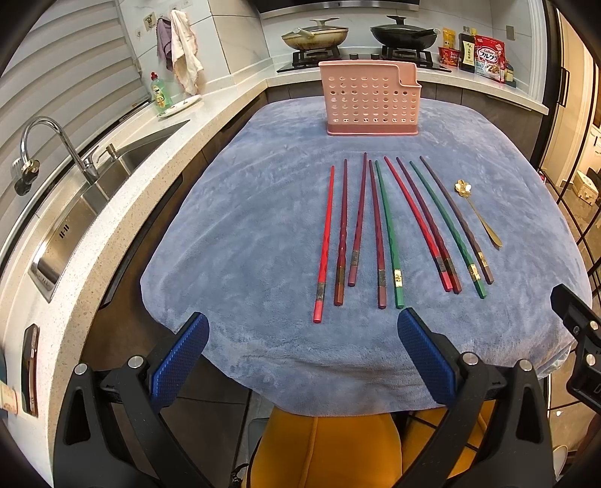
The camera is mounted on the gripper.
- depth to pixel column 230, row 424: 58.6 cm
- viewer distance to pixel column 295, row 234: 27.1 cm
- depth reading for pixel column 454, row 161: 31.8 cm
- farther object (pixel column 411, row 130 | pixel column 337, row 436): pixel column 411, row 130
